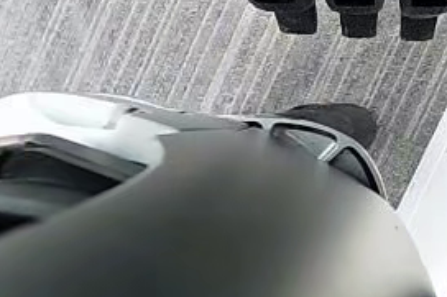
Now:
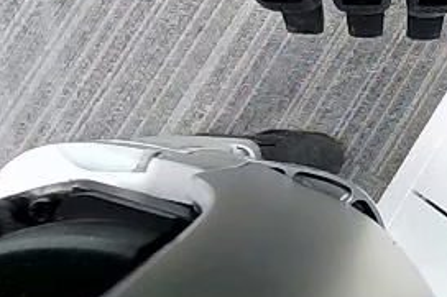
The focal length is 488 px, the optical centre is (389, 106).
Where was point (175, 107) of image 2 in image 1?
[205, 93]
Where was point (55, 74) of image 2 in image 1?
[91, 74]
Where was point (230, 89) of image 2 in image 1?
[255, 70]
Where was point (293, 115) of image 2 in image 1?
[319, 91]
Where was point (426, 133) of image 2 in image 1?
out of view
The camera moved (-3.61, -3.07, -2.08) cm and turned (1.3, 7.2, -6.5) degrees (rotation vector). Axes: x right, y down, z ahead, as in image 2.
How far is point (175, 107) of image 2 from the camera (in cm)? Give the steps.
Same point in image 1: (205, 93)
Lens distortion: small
With the camera's turn undone = (205, 93) rotated by (-1.3, -7.2, 6.5) degrees = (134, 78)
Parallax in x = 134 - 175 = -41 px
Pixels from centre = 134 - 389 = -255 px
Depth = (focal length * move right - pixels from centre * move ahead) / parallax = (488 * (-3.61) - (-255) * (-2.08)) / (-41) = (-1761.68 - 530.4) / (-41) = -2292.08 / (-41) = 55.9 cm
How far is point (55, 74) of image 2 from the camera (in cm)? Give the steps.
Same point in image 1: (91, 74)
Lens distortion: small
With the camera's turn undone = (91, 74) rotated by (-1.3, -7.2, 6.5) degrees = (6, 43)
Parallax in x = 6 - 55 = -49 px
Pixels from centre = 6 - 389 = -383 px
Depth = (focal length * move right - pixels from centre * move ahead) / parallax = (488 * (-3.61) - (-383) * (-2.08)) / (-49) = (-1761.68 - 796.64) / (-49) = -2558.32 / (-49) = 52.2 cm
